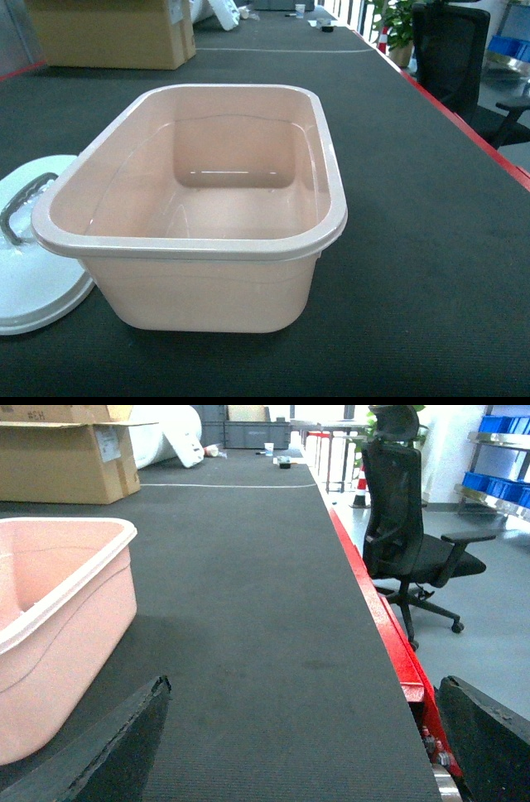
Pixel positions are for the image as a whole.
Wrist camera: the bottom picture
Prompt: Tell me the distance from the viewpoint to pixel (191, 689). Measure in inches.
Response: 15.7 in

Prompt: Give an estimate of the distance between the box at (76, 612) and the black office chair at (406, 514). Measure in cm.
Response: 149.9 cm

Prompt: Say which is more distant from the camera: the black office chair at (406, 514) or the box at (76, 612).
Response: the black office chair

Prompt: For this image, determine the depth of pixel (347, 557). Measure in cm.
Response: 76.9 cm

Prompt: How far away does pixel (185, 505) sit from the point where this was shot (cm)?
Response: 115.6 cm

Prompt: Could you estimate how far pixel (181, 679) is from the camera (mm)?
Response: 412 mm

